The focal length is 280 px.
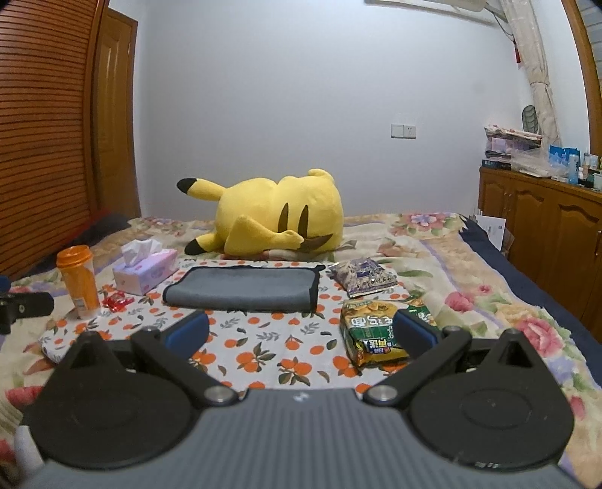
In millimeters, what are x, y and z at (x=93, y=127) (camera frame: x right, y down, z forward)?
(-851, -486, 819)

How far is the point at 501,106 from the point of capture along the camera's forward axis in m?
1.430

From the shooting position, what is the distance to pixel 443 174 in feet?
5.456

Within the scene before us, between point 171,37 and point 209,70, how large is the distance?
51.6 centimetres

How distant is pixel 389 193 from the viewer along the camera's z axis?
1.747 metres

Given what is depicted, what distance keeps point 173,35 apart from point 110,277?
196.9 cm

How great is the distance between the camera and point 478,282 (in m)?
0.582

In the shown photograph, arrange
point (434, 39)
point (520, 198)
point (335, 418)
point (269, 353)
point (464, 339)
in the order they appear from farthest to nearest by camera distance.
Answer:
point (434, 39)
point (520, 198)
point (269, 353)
point (464, 339)
point (335, 418)

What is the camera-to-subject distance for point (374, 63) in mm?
1487

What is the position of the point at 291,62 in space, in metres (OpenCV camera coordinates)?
(-0.074, -1.206, 1.536)

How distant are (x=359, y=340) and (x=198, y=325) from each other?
0.270 meters

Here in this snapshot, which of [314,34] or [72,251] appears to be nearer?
[72,251]

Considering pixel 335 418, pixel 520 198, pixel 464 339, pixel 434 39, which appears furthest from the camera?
pixel 434 39

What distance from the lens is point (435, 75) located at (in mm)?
1453

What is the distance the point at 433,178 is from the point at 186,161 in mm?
1716

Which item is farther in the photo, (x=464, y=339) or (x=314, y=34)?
(x=314, y=34)

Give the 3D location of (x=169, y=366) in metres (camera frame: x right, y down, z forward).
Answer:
(-0.036, 0.033, 0.065)

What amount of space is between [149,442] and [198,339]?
8.0 cm

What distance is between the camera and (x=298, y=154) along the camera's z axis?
173.1 centimetres

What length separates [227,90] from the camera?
1627 mm

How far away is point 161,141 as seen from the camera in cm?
177.3

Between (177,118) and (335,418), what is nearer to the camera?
(335,418)

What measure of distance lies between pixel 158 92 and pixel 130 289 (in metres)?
1.827
